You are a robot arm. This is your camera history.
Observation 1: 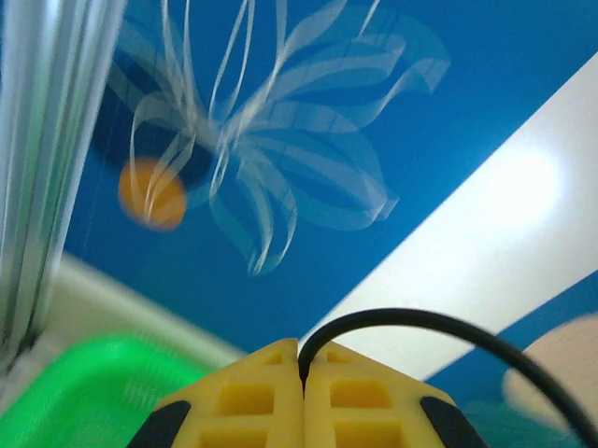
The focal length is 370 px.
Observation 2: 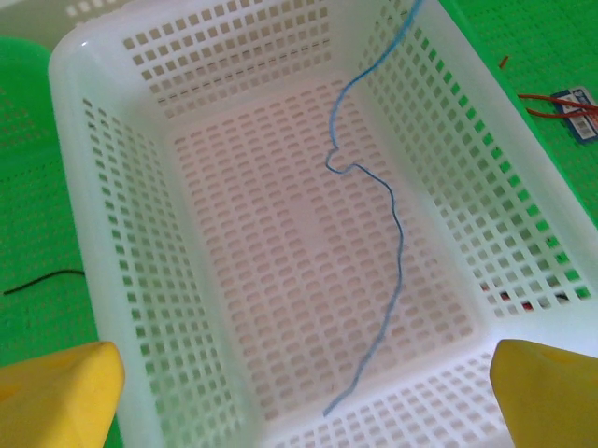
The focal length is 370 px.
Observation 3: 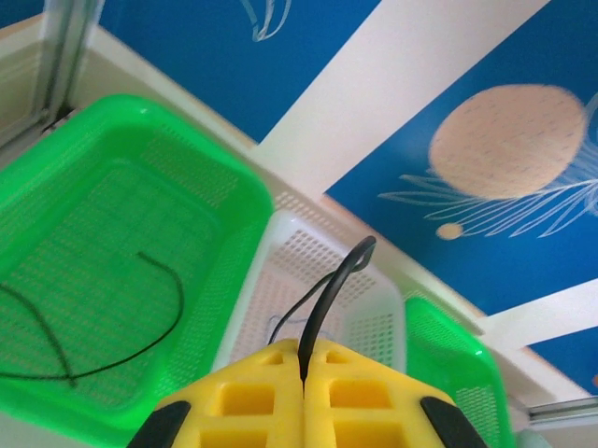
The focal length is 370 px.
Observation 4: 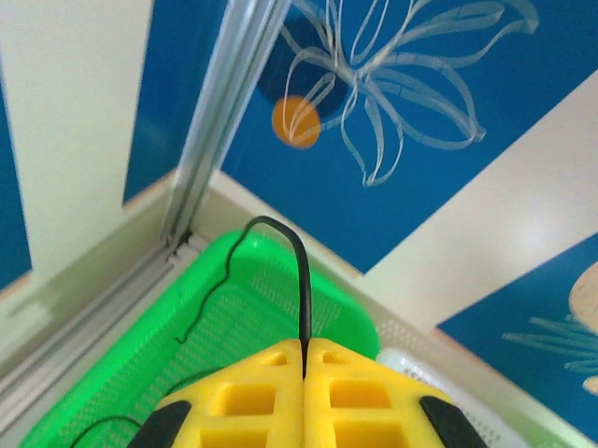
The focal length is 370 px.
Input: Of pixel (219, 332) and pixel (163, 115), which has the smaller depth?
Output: Pixel (163, 115).
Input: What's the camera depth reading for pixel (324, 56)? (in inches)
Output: ~14.5 inches.
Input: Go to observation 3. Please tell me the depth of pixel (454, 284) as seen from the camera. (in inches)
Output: ~25.8 inches.
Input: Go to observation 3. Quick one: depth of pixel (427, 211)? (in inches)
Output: ~21.9 inches.
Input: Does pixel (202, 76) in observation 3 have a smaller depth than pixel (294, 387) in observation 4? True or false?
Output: False.
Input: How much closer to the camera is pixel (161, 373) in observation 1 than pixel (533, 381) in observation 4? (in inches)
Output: 4.4 inches.
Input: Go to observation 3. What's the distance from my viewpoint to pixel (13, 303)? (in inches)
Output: ~14.4 inches.
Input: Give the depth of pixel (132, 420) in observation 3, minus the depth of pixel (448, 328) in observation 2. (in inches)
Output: 3.7 inches.
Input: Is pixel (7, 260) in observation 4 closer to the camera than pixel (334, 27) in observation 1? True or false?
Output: False.
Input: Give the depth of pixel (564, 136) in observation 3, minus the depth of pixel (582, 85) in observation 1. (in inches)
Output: 9.1 inches.
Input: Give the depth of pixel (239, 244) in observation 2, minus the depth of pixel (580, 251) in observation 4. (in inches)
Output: -2.6 inches.
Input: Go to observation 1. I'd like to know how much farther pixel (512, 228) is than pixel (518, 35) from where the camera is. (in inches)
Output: ~2.4 inches.
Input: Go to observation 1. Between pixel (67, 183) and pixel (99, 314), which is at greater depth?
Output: Pixel (99, 314).
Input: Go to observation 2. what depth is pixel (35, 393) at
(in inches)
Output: ~2.6 inches.
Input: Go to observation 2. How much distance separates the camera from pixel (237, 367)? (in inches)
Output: ~10.8 inches.
